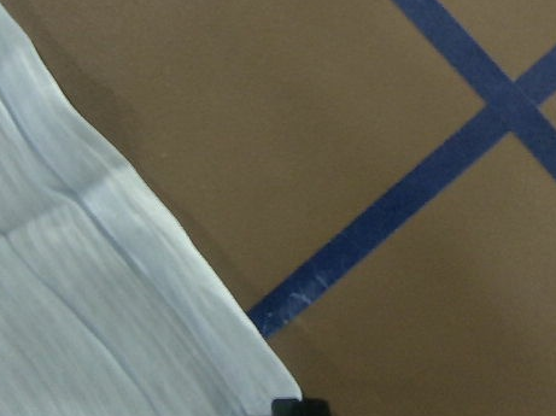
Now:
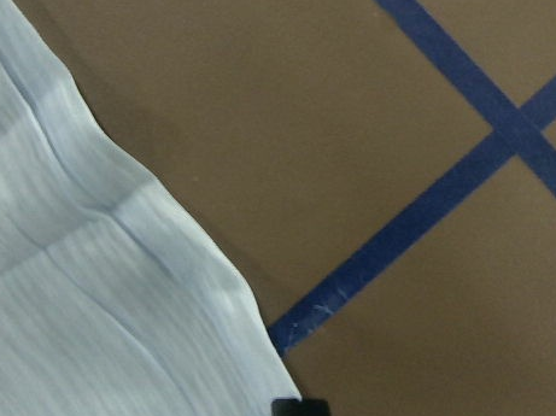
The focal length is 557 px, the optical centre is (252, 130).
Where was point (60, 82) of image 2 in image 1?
[20, 50]
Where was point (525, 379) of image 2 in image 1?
[518, 375]
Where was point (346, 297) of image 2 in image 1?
[326, 284]
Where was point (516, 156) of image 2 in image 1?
[511, 133]
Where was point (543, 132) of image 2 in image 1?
[540, 107]
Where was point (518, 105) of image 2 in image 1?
[513, 79]
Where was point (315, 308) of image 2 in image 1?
[291, 296]
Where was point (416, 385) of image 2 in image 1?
[401, 381]
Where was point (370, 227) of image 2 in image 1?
[353, 209]
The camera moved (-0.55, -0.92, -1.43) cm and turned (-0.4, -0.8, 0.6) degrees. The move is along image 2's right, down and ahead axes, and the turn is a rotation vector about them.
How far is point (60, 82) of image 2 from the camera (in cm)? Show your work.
Same point in image 1: (20, 50)
Lens distortion: small
Corrected for the turn = (20, 50) rotated by (0.4, 0.8, -0.6) degrees = (28, 49)
Shift in y = 49 − 82 = -33 px
Pixels from centre = 49 − 130 = -81 px
Depth = (focal length × move down − pixels from centre × move ahead) ÷ shift = (557 × (-0.92) − (-81) × (-1.43)) ÷ (-33) = (-512.44 − 115.83) ÷ (-33) = -628.27 ÷ (-33) = 19.0 cm
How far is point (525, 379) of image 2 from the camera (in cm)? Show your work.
Same point in image 1: (518, 375)
Lens distortion: small
Corrected for the turn = (518, 375) rotated by (0.4, 0.8, -0.6) degrees = (529, 369)
Shift in y = 369 − 379 = -10 px
Pixels from centre = 369 − 130 = 239 px
Depth = (focal length × move down − pixels from centre × move ahead) ÷ shift = (557 × (-0.92) − 239 × (-1.43)) ÷ (-10) = (-512.44 − (-341.77)) ÷ (-10) = -170.67 ÷ (-10) = 17.1 cm
